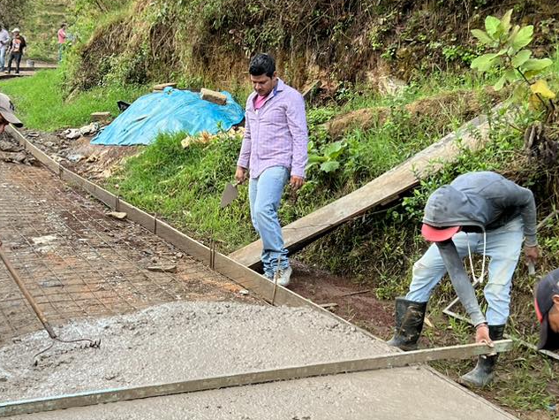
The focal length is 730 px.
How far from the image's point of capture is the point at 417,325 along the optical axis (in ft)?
14.5

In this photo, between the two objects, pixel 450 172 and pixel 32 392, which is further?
pixel 450 172

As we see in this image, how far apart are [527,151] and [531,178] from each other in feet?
0.60

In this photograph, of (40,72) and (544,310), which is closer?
(544,310)

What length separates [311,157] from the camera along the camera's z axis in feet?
22.1

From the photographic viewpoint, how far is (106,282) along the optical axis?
219 inches

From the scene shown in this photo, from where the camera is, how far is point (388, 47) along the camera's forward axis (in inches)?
318

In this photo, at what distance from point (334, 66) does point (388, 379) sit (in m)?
5.53

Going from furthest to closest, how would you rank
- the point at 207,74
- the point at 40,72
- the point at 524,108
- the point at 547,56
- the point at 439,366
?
the point at 40,72, the point at 207,74, the point at 547,56, the point at 524,108, the point at 439,366

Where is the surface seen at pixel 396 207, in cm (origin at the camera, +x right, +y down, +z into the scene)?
(90, -1, 575)

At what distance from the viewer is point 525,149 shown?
16.7 feet

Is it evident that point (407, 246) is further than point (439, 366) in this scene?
Yes

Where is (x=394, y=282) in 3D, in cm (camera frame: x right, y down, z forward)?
(86, 56, 557)

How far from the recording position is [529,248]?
14.2 ft

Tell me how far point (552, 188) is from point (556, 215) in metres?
0.21

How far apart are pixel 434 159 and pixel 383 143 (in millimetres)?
883

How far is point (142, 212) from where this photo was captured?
23.8 feet

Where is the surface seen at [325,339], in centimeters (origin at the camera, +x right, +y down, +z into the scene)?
(28, 82, 454)

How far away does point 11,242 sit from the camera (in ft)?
21.0

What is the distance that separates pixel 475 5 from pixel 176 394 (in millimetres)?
5413

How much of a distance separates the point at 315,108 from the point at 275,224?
3.08 meters

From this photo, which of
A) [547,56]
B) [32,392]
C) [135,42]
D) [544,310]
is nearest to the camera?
[544,310]

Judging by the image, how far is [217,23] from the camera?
10826 millimetres
